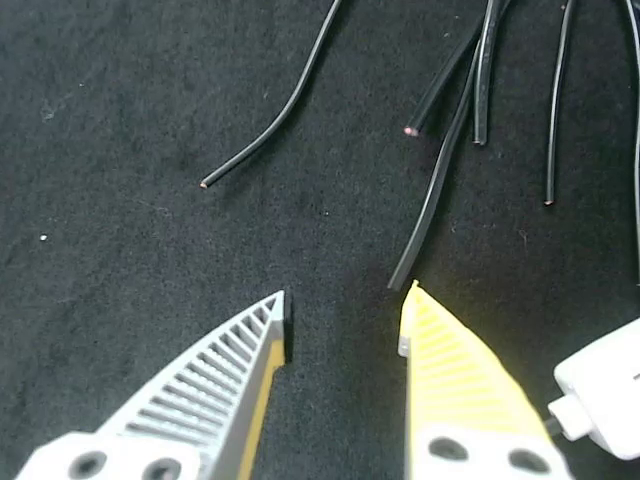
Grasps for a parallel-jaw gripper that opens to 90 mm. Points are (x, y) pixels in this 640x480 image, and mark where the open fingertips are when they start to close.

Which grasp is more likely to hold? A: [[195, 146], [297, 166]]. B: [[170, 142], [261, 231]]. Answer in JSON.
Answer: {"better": "B", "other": "slips"}

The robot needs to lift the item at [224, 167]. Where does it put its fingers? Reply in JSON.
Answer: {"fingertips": [[209, 122], [283, 191]]}

